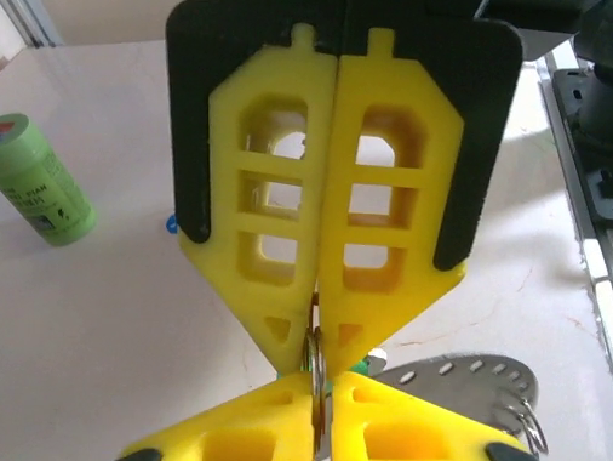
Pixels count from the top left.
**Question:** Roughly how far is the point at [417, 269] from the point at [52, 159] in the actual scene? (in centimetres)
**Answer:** 37.6

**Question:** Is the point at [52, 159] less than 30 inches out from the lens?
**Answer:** yes

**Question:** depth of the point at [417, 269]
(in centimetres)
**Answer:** 8.2

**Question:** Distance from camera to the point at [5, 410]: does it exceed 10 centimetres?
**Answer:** yes

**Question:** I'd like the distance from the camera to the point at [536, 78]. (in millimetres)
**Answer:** 468

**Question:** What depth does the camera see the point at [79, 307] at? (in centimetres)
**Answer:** 37.3

